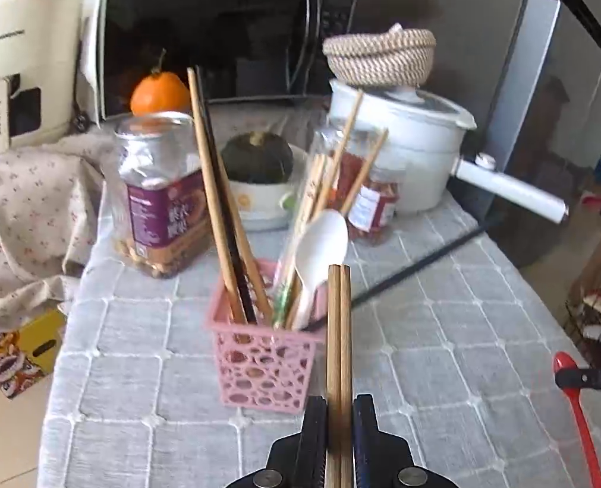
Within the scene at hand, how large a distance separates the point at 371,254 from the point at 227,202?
0.918ft

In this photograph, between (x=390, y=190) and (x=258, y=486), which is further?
(x=390, y=190)

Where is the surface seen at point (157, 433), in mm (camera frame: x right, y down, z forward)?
(-119, 145, 248)

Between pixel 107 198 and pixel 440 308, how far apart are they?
531 mm

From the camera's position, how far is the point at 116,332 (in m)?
0.328

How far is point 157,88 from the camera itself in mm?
430

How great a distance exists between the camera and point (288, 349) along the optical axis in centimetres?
24.1

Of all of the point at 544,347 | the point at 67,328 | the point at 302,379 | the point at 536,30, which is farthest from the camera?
the point at 536,30

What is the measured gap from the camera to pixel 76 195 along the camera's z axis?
0.534 metres

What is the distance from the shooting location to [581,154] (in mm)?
917

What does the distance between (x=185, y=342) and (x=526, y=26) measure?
76.5 centimetres

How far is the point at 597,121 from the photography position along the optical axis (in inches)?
33.38

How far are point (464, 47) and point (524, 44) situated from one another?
0.139 metres

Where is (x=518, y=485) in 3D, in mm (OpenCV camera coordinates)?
(186, 201, 220)

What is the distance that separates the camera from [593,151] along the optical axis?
0.979 metres

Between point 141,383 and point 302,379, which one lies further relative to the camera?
point 141,383

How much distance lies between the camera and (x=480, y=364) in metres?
0.343

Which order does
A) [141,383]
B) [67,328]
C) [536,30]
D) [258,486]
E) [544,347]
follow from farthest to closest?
[536,30], [544,347], [67,328], [141,383], [258,486]

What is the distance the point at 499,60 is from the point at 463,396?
0.639 meters

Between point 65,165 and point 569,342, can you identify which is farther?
point 65,165

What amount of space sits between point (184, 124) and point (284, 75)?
0.368 m

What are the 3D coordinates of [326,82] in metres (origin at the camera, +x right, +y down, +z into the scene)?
(0.045, -0.338, 0.707)

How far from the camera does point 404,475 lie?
62 mm
